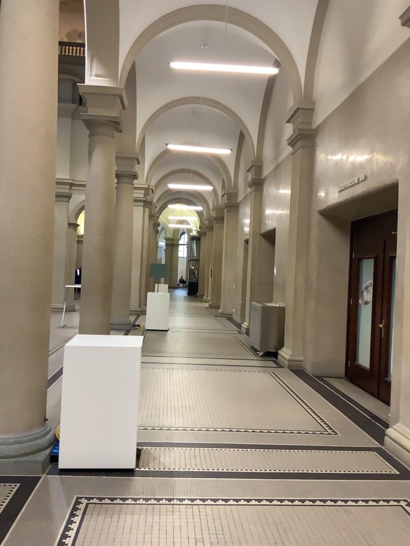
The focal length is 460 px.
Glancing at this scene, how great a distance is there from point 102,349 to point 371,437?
2912mm

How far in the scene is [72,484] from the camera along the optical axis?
3.36 meters

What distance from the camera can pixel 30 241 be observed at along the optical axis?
12.1 feet

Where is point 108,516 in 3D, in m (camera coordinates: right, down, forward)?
(-0.62, 1.63, 2.97)

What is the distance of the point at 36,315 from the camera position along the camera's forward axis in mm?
3748

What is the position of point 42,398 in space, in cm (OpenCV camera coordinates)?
(-136, 111, 384)

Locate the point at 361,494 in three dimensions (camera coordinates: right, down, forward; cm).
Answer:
(117, 170, 339)

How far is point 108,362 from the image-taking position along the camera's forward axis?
365cm

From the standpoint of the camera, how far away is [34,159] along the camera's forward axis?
369 cm

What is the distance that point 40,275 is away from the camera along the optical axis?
12.3 feet

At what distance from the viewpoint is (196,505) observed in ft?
10.4

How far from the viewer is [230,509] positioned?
3121 millimetres

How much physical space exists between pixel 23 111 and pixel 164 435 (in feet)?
10.3

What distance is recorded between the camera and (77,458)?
3.58 m

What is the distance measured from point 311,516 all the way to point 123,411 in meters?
1.56

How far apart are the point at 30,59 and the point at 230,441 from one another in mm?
3763
